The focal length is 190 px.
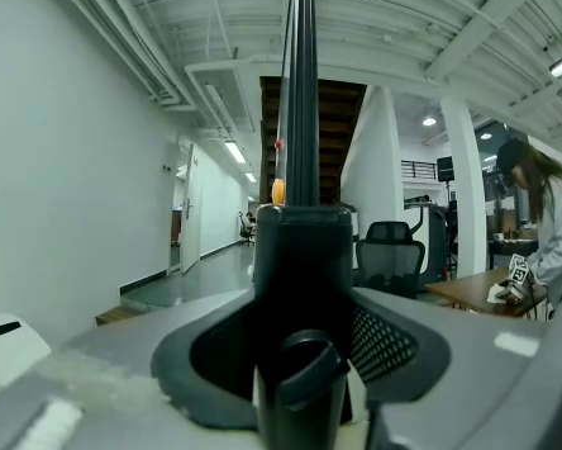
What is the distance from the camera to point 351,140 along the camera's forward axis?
7.942 ft

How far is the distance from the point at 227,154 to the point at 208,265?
2.273m

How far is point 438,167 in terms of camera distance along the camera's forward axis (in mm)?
2195

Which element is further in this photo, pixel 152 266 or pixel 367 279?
pixel 152 266

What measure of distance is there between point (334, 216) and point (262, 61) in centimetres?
204.7

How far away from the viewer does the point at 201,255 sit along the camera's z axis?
3727 millimetres

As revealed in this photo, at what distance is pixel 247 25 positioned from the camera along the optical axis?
1.183 m

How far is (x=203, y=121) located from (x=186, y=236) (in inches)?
78.28

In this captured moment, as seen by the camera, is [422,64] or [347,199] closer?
[422,64]

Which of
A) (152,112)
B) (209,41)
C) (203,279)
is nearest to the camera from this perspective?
(209,41)

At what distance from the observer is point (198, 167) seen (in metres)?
3.222

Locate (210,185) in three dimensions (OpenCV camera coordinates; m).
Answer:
(-1.448, -0.771, 3.749)

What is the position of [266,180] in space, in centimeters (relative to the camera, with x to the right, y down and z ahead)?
(-24.5, -72.6, 308.7)

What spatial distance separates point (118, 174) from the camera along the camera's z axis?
162.4cm

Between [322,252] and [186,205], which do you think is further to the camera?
[186,205]

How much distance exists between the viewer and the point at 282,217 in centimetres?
8.7

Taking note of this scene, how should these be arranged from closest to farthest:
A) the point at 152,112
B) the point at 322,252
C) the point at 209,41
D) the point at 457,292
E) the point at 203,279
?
1. the point at 322,252
2. the point at 457,292
3. the point at 209,41
4. the point at 152,112
5. the point at 203,279

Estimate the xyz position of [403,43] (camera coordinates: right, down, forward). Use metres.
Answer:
(1.218, -1.743, 1.144)

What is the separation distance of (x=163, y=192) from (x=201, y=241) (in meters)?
1.424

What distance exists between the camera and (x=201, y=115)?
106.18 inches

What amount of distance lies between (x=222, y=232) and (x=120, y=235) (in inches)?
99.28

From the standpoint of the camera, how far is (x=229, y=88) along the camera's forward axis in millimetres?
2007

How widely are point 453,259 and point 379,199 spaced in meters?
1.495
